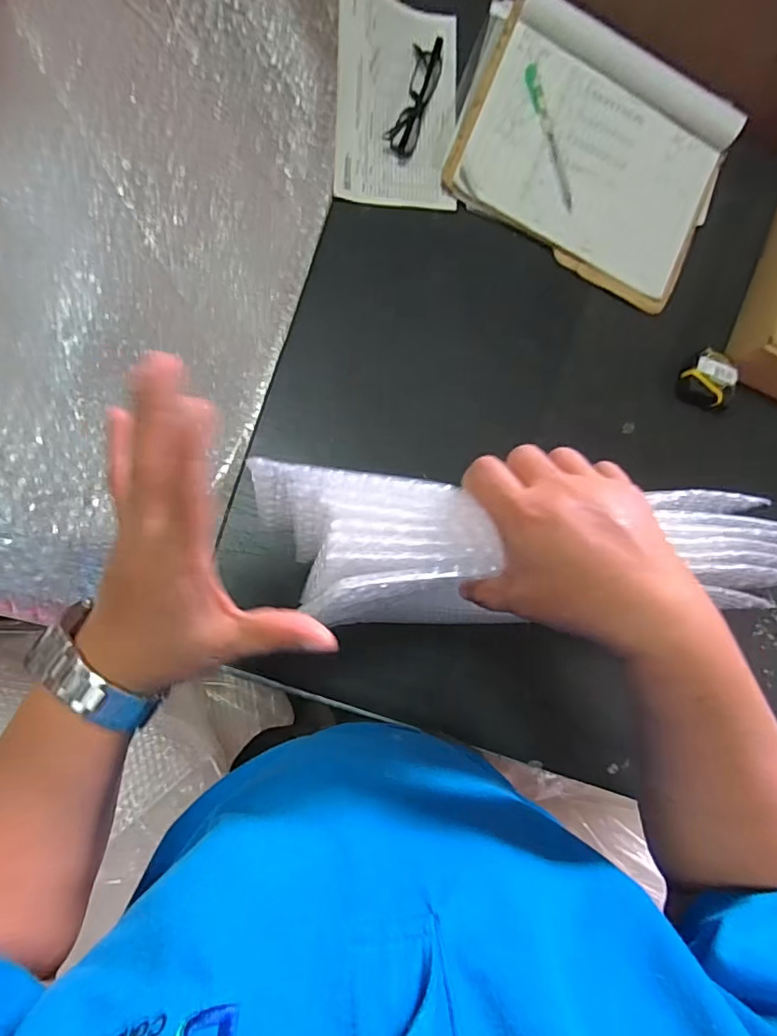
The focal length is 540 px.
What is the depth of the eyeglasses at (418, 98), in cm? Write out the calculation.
Endpoints: (440, 36), (399, 161)
Real size ≈ 14.5 cm
Size in pixels = √((440 - 399)² + (161 - 36)²) = 132 px
Distance from the camera = focal length × real size / size in pixels = 540 × 14.5 / 132 = 59.3 cm
